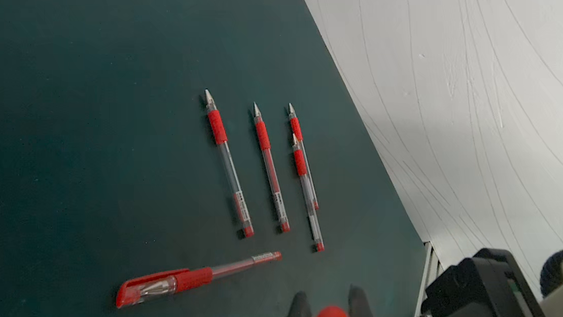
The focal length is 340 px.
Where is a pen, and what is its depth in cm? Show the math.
Location: (212, 106)
Edge pixels: (206, 90), (251, 236)
Span in the image = √((251 - 206)² + (236 - 90)²) = 153 px
Physical span ≈ 13.4 cm
Depth = focal length × physical span / span in the image = 340 × 13.4 / 153 = 29.8 cm
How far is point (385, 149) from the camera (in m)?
0.732
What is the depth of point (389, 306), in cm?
46.3
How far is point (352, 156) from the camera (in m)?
0.569
